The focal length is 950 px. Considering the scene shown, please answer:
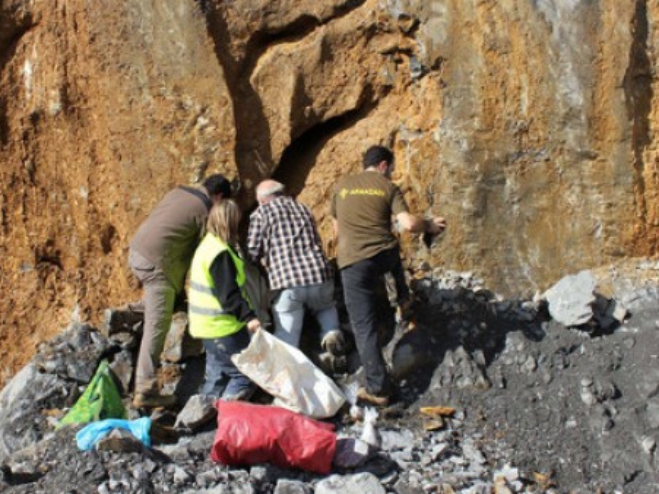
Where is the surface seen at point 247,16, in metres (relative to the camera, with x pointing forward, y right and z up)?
(6.84, -0.59, 1.67)

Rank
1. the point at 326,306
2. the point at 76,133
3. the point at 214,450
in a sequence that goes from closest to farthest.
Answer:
the point at 214,450 → the point at 326,306 → the point at 76,133

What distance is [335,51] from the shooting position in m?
6.88

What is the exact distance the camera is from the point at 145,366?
19.4 ft

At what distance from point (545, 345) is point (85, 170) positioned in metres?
3.65

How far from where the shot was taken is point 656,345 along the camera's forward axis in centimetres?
598

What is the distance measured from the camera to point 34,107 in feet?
23.8

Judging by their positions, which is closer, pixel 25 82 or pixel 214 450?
pixel 214 450

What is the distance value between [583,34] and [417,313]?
2.16 metres

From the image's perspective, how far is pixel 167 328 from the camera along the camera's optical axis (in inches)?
238

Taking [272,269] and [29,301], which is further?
[29,301]

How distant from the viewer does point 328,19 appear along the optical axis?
6.88 m

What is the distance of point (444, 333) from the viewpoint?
241 inches

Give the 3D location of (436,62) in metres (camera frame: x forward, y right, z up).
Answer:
(6.67, 0.74, 1.29)

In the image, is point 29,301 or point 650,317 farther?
point 29,301

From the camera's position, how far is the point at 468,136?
6.63 meters

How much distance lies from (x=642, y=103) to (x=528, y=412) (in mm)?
2321

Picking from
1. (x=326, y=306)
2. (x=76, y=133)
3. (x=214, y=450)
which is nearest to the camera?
(x=214, y=450)

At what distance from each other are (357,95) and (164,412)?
2654 mm

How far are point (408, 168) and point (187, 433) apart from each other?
250cm

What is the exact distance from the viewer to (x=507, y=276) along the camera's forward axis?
667cm

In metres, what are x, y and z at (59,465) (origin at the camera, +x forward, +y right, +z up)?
(5.15, -1.49, -1.21)

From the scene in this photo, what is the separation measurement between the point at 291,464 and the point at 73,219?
3248 mm
